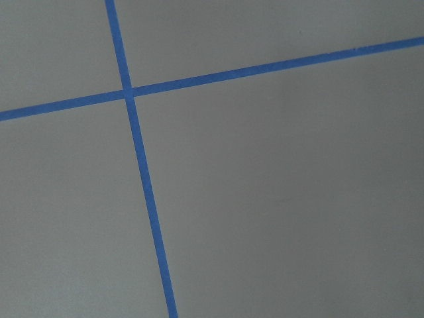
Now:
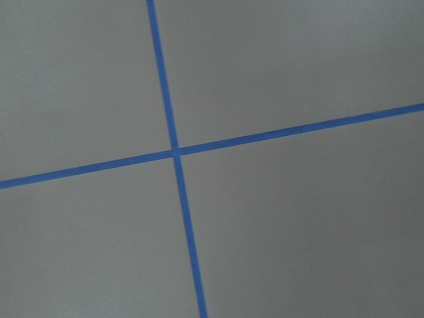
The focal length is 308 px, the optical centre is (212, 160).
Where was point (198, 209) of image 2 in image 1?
[154, 158]
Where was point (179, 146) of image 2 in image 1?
[132, 85]
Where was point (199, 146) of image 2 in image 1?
[154, 85]
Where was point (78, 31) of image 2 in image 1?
out of view
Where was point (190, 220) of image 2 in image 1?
[146, 170]
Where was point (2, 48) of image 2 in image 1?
out of view
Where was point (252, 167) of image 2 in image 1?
[215, 111]
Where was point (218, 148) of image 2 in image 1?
[176, 88]
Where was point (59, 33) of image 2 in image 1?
out of view
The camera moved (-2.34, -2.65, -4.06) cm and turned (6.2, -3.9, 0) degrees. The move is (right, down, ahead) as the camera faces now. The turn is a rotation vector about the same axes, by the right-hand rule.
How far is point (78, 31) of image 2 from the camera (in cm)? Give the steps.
In image 1: out of view, so can't triangulate
Depth: about 40.1 cm
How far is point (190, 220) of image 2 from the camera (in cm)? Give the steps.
In image 1: (146, 170)
Lens distortion: small
Without the rotation = (146, 170) rotated by (-6.2, 3.9, 0) degrees = (167, 203)
Parallax in x = 167 - 190 = -23 px
Pixels from centre = 167 - 212 = -45 px
Depth = (focal length * move right - pixels from centre * move ahead) / parallax = (308 * (-2.34) - (-45) * (-4.06)) / (-23) = (-720.72 - 182.7) / (-23) = -903.42 / (-23) = 39.3 cm
